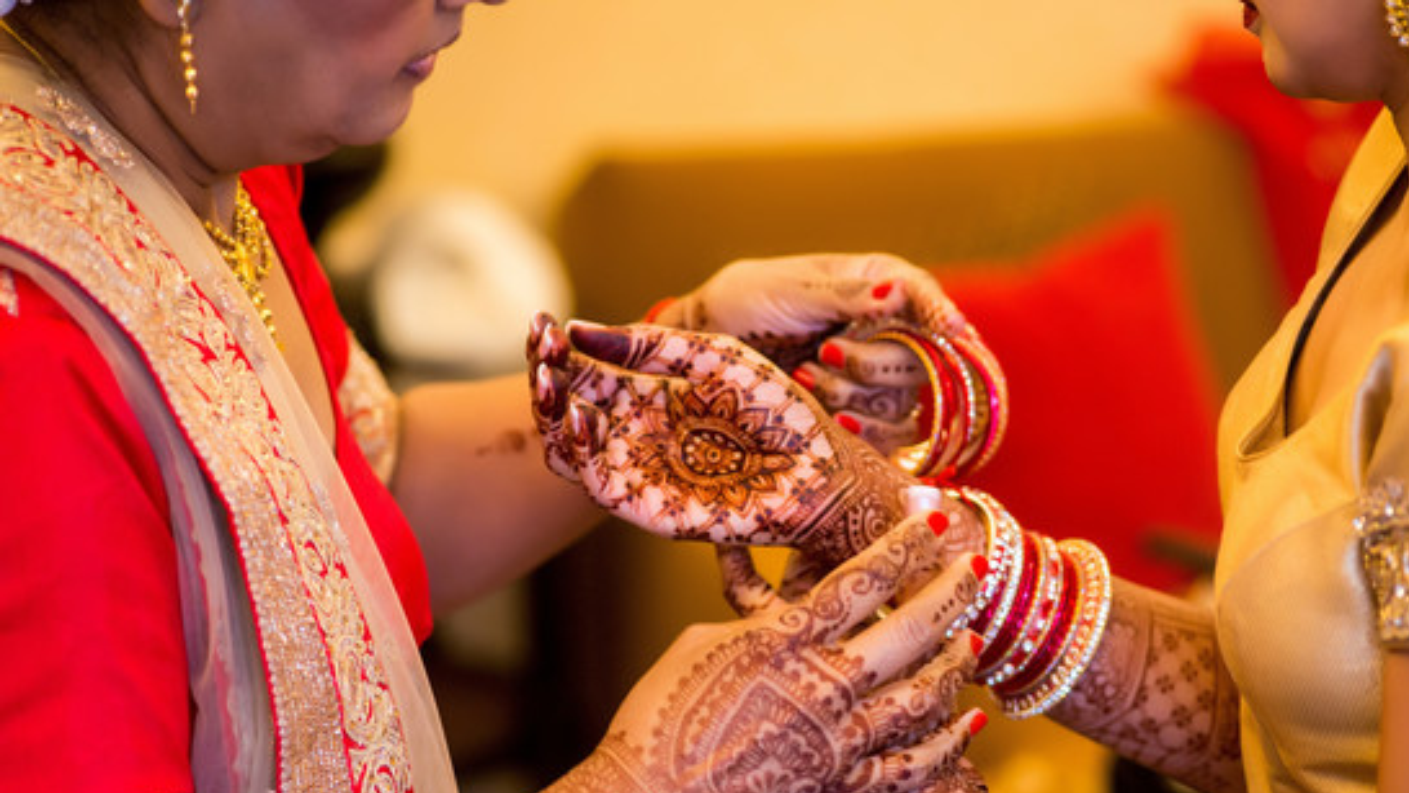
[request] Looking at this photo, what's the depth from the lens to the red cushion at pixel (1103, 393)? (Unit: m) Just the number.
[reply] 2.38
